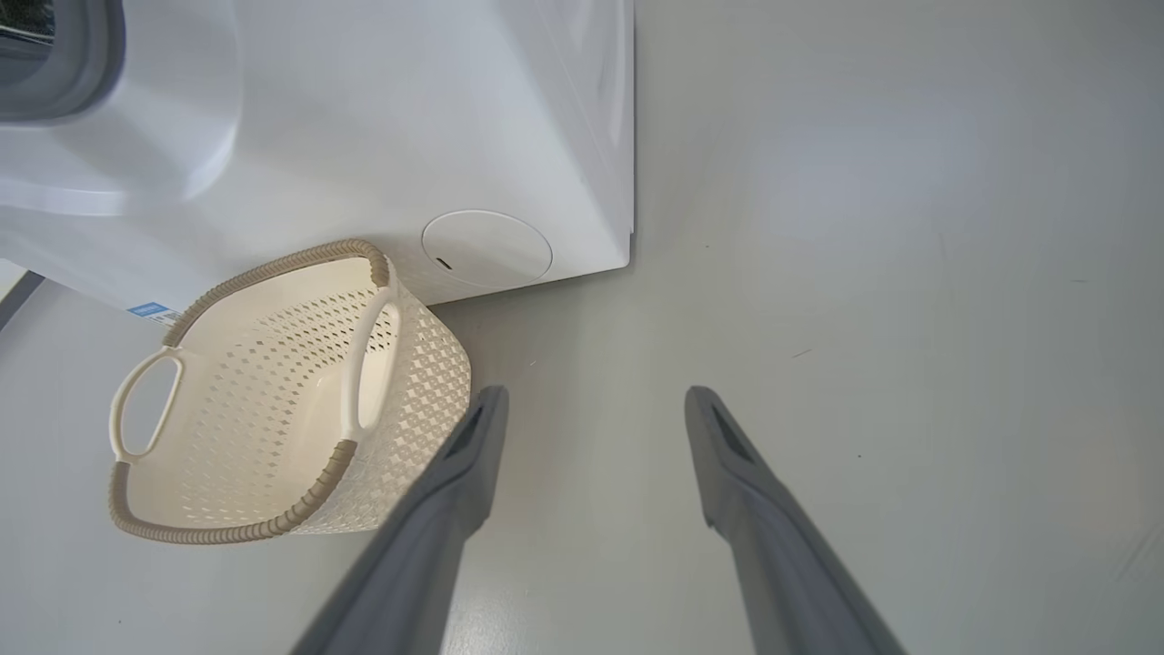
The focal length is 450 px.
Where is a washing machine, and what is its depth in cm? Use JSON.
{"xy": [364, 136], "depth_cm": 26.4}
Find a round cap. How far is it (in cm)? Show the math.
Position in the image: (486, 250)
Edge pixels: (425, 229), (547, 267)
Size in pixels = √((547 - 425)² + (267 - 229)²) = 128 px
True size ≈ 10.4 cm
Depth = focal length · true size / size in pixels = 450 · 10.4 / 128 = 36.6 cm
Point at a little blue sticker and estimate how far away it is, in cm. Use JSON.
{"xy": [147, 310], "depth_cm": 48.2}
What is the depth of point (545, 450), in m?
0.36
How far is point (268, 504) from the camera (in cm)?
44.4
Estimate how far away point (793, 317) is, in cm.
32.9
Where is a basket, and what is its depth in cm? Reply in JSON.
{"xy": [274, 265], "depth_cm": 38.5}
